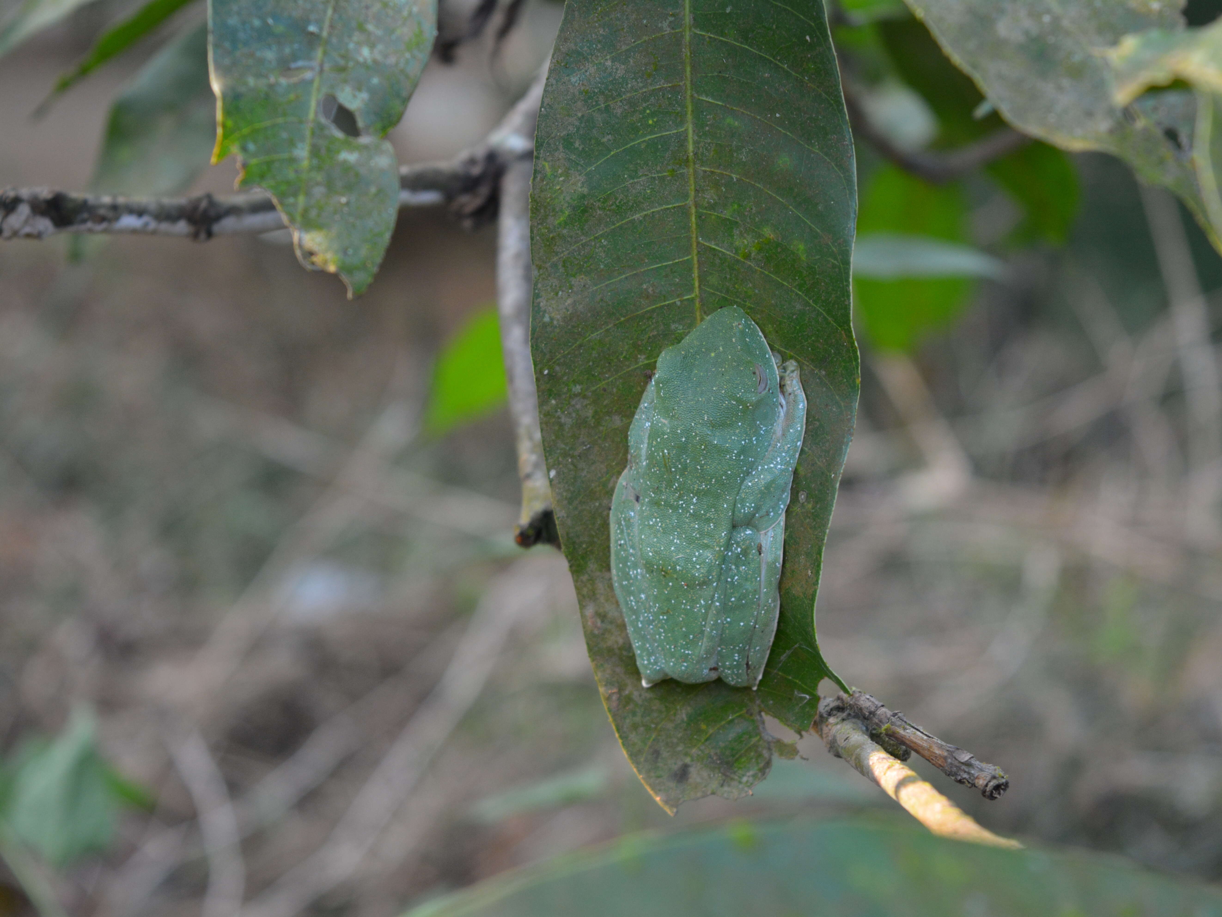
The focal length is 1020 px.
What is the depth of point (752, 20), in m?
0.173
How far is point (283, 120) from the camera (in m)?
0.166
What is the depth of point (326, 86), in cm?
16.7
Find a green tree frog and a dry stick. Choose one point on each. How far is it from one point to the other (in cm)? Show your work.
Green tree frog: pixel (708, 506), depth ≈ 20.2 cm
Dry stick: pixel (521, 358), depth ≈ 20.0 cm
Gap across the image ≈ 4.7 cm
Depth gap = 20.2 − 20.0 = 0.2 cm
Straight-line distance = √(gap across the image² + depth gap²) = √(4.7² + 0.2²) = 4.7 cm
